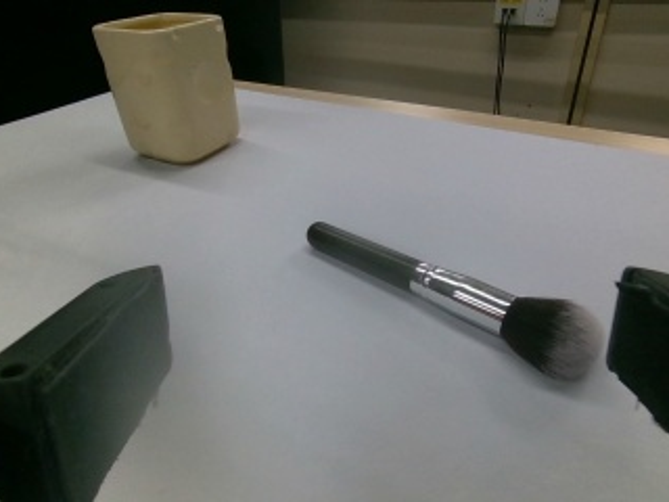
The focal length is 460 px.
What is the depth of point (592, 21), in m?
1.238
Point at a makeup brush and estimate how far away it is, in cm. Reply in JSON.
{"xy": [550, 331], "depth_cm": 18.4}
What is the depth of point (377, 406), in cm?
18.5
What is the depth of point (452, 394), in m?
0.188
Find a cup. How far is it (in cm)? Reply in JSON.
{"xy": [164, 49], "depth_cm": 33.5}
